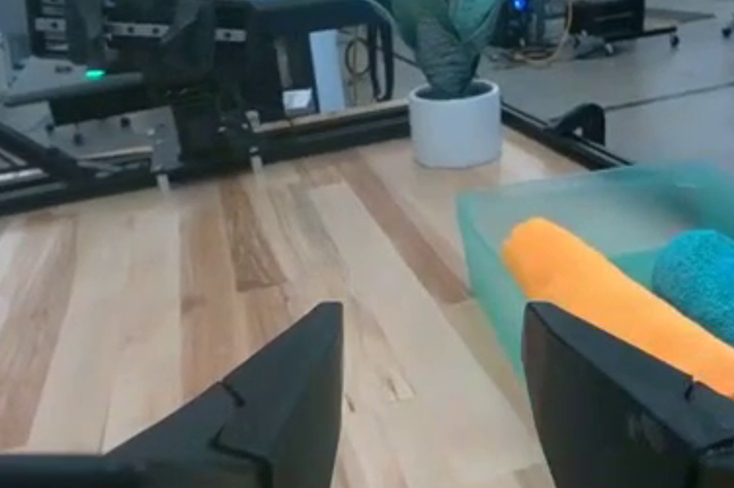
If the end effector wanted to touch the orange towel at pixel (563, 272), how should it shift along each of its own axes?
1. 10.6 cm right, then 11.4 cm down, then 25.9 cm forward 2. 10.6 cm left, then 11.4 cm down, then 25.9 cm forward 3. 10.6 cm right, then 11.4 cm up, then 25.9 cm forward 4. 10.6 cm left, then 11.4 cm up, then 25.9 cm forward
1.
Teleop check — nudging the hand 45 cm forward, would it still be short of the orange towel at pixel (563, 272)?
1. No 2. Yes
1.
